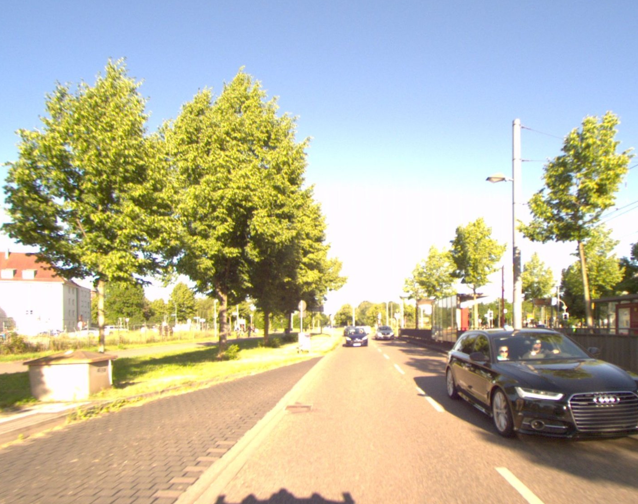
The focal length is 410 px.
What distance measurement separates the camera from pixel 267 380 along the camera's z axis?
1219 cm

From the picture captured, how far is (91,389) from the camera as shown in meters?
7.97

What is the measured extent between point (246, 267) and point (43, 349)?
40.5ft

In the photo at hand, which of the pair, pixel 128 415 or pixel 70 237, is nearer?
pixel 128 415

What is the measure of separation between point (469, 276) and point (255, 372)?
36.9 ft

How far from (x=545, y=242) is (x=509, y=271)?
5276mm

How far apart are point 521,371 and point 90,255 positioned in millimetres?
10228

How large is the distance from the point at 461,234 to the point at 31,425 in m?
17.7

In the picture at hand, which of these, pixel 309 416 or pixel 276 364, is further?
pixel 276 364

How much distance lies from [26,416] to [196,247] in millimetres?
10611

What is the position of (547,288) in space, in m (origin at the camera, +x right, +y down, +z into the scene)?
(21.06, 3.20, 35.79)

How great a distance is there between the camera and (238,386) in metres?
11.1

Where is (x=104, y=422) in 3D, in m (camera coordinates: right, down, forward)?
(-3.65, 2.93, 6.99)

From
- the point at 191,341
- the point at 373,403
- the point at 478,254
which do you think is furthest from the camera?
the point at 191,341

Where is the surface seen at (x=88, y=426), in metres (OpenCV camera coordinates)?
(-3.76, 2.86, 6.68)

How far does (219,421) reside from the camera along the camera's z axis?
7041 millimetres

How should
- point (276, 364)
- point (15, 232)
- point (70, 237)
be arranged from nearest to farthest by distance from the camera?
point (15, 232) < point (70, 237) < point (276, 364)

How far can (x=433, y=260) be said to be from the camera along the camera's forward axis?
2836cm

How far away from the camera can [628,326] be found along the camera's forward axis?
24.1m

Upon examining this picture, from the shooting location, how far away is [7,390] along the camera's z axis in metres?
10.8

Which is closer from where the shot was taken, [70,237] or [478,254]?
[70,237]

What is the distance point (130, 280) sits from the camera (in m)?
11.4

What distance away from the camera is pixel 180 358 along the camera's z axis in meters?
21.0
